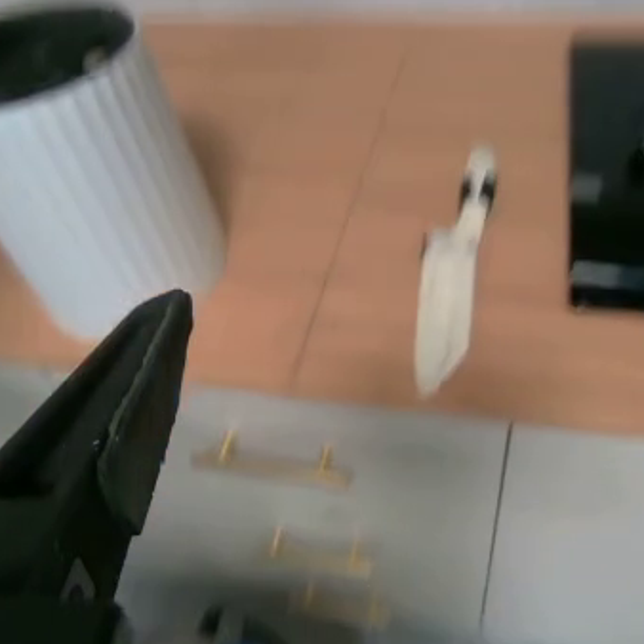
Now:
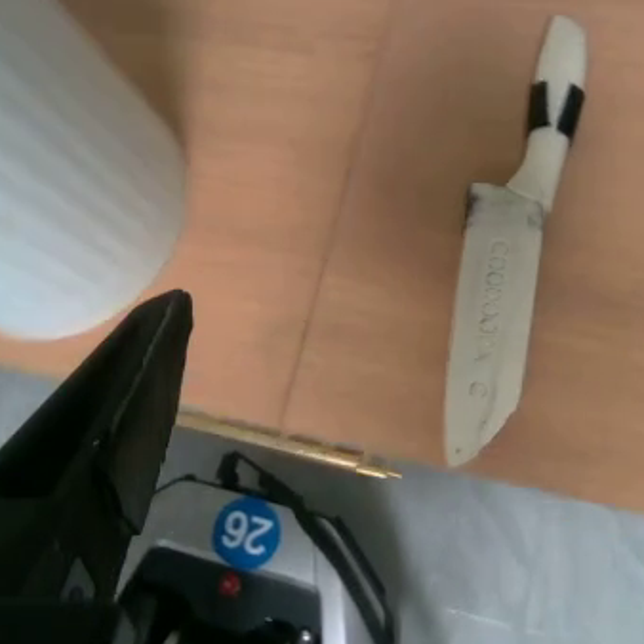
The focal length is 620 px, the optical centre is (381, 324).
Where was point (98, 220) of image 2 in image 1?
[172, 239]
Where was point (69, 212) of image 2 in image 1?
[158, 225]
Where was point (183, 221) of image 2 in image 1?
[222, 269]
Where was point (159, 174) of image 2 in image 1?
[211, 230]
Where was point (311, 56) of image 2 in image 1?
[314, 178]
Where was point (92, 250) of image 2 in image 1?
[164, 261]
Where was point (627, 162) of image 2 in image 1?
[529, 219]
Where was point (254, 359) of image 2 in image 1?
[271, 344]
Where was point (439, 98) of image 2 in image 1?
[400, 194]
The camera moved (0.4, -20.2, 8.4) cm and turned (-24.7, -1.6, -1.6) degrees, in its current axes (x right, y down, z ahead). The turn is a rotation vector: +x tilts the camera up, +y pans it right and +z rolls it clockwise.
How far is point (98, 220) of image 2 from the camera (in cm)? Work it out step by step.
In image 1: (172, 239)
Lens distortion: small
With the camera's turn undone = (172, 239) rotated by (24.7, 1.6, 1.6) degrees = (164, -76)
Disparity in y = -76 - 220 = -296 px
Pixels from centre = -76 - 324 = -400 px
Depth = (focal length * move down - pixels from centre * move ahead) / disparity = (620 * (-20.2) - (-400) * 8.4) / (-296) = (-12524 - (-3360)) / (-296) = -9164 / (-296) = 31.0 cm
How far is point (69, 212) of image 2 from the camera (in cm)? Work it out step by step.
In image 1: (158, 225)
Lens distortion: small
With the camera's turn undone = (158, 225) rotated by (24.7, 1.6, 1.6) degrees = (145, -95)
Disparity in y = -95 - 212 = -307 px
Pixels from centre = -95 - 324 = -419 px
Depth = (focal length * move down - pixels from centre * move ahead) / disparity = (620 * (-20.2) - (-419) * 8.4) / (-307) = (-12524 - (-3519.6)) / (-307) = -9004.4 / (-307) = 29.3 cm
